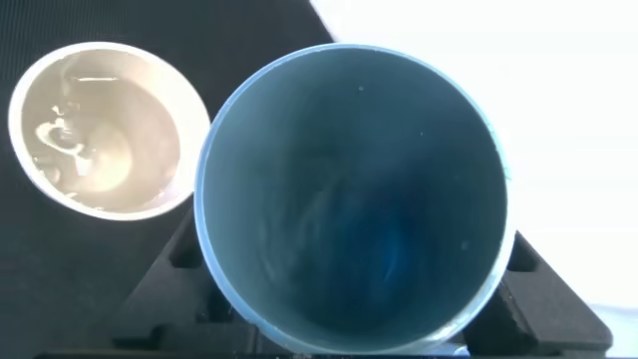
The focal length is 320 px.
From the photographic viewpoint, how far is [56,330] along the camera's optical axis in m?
0.196

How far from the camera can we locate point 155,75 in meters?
0.147

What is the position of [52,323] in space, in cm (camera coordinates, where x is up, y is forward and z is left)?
(-8.5, 19.5, 16.1)

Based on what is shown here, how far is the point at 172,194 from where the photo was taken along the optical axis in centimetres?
15.6

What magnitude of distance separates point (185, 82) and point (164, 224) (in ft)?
0.429

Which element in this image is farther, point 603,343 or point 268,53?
point 268,53

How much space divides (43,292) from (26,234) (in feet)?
0.119

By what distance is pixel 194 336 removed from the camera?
6.4cm

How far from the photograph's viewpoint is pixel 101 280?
213mm

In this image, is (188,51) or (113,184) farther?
(188,51)

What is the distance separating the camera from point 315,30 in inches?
14.62

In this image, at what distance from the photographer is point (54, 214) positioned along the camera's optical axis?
0.199 meters

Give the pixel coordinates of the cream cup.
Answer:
[100, 130]

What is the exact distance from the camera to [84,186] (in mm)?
200

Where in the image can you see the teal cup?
(350, 189)

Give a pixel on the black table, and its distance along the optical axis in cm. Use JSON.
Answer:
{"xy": [60, 279], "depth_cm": 19.9}

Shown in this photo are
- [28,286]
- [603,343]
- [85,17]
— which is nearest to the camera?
[603,343]

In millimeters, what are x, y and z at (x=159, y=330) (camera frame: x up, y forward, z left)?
(-30, 65, 32)

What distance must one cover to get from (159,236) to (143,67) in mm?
139
